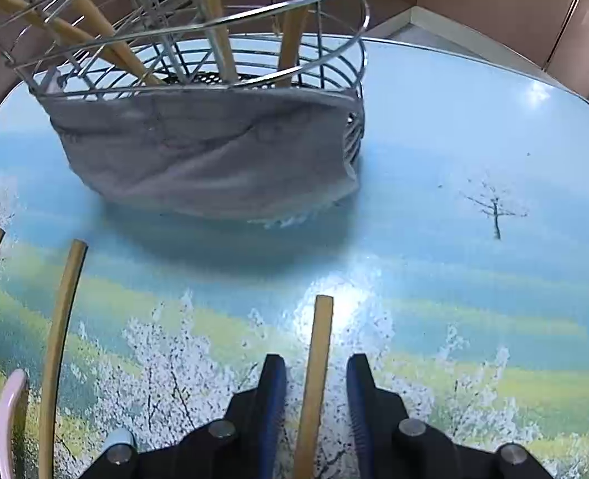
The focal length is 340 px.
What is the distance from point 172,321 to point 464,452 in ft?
0.401

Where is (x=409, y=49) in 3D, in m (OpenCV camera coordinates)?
(0.075, -0.132, 0.196)

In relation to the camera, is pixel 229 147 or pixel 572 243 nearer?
pixel 229 147

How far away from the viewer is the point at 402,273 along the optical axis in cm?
13.6

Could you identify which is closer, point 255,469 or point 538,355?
point 255,469

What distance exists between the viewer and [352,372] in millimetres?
108

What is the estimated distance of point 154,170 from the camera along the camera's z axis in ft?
0.346

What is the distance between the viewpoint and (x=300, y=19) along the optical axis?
0.291 feet

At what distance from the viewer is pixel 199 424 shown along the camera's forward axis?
11.9 cm

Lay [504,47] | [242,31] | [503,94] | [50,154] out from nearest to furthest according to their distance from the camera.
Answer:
1. [503,94]
2. [50,154]
3. [242,31]
4. [504,47]

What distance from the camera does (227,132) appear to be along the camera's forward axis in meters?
0.091

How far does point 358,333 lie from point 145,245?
0.352ft

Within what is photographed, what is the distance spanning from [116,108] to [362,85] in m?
0.141

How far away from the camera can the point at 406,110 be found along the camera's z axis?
0.173 meters

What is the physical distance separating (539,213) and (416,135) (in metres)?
0.076

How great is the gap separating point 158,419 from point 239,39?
0.242 m

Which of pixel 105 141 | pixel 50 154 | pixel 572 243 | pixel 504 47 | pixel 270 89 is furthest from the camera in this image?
pixel 504 47

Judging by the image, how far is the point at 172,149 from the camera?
98 mm

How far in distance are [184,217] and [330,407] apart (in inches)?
4.26

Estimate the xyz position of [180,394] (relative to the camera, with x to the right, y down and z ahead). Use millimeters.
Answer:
(-48, 63, 125)

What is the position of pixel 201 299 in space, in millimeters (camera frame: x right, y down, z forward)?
(-40, 25, 141)

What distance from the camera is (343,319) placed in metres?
0.131
